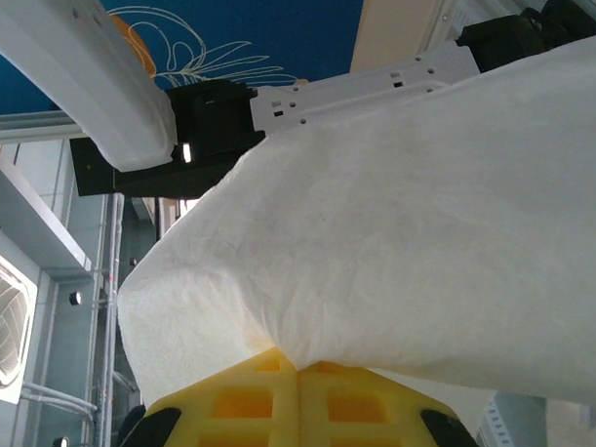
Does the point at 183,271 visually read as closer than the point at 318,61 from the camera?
Yes

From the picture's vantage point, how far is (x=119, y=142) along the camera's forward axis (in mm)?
288

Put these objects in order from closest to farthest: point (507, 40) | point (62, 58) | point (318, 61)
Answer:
point (62, 58), point (507, 40), point (318, 61)

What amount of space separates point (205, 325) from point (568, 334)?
0.089m

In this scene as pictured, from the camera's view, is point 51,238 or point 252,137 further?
point 51,238

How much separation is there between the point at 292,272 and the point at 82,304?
4.707 meters

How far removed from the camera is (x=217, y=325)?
0.102 m

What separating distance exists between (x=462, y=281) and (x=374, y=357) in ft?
0.088

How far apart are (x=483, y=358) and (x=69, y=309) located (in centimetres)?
474.3

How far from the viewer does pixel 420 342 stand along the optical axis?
3.35 inches

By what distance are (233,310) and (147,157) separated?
25.1 centimetres

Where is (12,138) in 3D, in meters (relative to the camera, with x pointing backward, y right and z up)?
(-0.628, -0.476, 0.142)

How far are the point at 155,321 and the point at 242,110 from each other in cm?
26.1

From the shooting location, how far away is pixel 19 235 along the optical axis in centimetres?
363.2

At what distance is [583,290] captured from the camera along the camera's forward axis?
0.283 ft

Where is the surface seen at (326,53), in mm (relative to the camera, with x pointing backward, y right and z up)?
(-642, 47, 285)

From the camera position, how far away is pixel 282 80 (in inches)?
26.24

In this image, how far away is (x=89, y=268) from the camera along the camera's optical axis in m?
4.264

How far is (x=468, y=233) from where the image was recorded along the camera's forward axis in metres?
0.095

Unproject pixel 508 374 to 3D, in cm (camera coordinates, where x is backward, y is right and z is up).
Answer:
(-9.0, 5.0, -3.6)

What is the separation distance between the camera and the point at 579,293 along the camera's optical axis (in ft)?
0.283

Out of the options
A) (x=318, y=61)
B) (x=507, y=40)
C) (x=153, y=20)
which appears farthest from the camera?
(x=318, y=61)

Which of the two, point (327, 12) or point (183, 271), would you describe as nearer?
point (183, 271)
